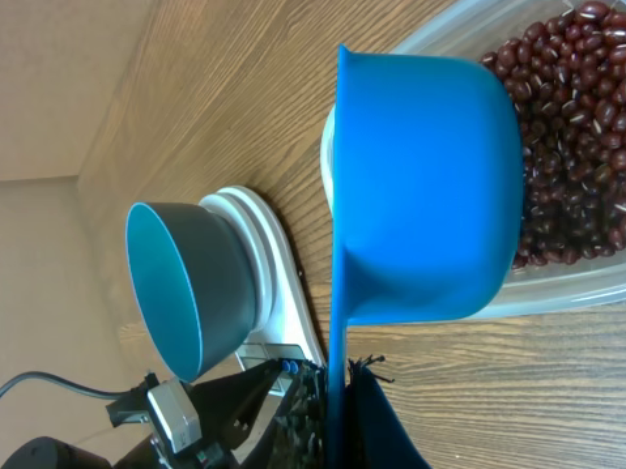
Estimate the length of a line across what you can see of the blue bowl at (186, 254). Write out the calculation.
True size ≈ 13.9 cm
Edges: (166, 202), (219, 361)
Apparent size = √((219 − 166)² + (361 − 202)²) = 168 px
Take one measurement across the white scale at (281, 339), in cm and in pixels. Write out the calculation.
True size ≈ 17.0 cm
Edges: (229, 188), (279, 357)
Apparent size = √((279 − 229)² + (357 − 188)²) = 176 px
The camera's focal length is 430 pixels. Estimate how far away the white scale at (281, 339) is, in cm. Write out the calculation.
Depth = focal length × true size ÷ apparent size = 430 × 17.0 ÷ 176 = 41.5 cm
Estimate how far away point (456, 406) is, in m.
0.286
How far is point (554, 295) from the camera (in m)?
0.152
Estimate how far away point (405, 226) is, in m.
0.090
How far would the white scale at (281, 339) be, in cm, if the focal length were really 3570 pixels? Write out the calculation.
Depth = focal length × true size ÷ apparent size = 3570 × 17.0 ÷ 176 = 344.8 cm
